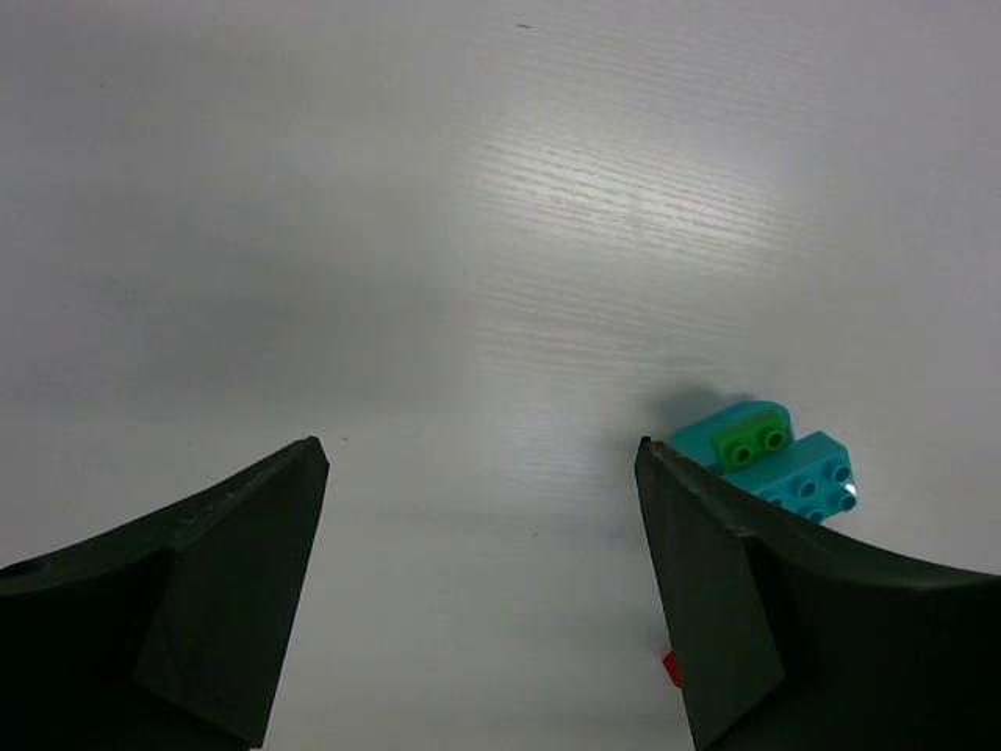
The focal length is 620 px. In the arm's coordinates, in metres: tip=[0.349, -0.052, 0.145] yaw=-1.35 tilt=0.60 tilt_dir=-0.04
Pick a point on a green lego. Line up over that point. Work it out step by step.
Green lego: pixel (753, 438)
Where the gripper would land: (436, 329)
Offset right in the picture ≈ 0.136 m
Offset up in the picture ≈ -0.046 m
Picture right, in the arm's axes = (cos(yaw), sin(yaw)) = (cos(-1.35), sin(-1.35)) = (0.219, -0.976)
Picture up, in the arm's axes = (-sin(yaw), cos(yaw)) = (0.976, 0.219)
Move = offset right × picture right + offset up × picture up = 0.136 × (0.219, -0.976) + (-0.046) × (0.976, 0.219) = (-0.015, -0.143) m
New position = tip + move = (0.349, -0.052) + (-0.015, -0.143) = (0.334, -0.195) m
Length of the move = √((-0.015)² + (-0.143)²) = 0.144 m
Lined up before the move (within 0.02 m)? 0.144 ≥ 0.02, so no
